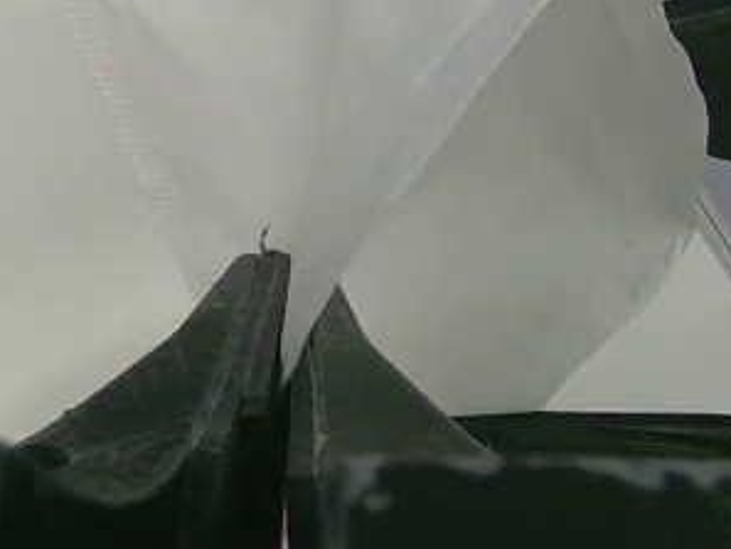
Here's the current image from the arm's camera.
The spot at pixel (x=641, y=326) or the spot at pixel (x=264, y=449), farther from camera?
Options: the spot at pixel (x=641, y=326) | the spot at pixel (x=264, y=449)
the spot at pixel (x=641, y=326)
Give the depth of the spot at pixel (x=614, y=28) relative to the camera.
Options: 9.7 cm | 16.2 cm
16.2 cm
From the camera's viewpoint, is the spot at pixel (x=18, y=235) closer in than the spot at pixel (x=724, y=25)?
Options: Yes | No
No
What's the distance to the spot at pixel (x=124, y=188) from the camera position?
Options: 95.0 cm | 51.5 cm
51.5 cm
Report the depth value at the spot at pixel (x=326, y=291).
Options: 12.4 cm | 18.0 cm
12.4 cm
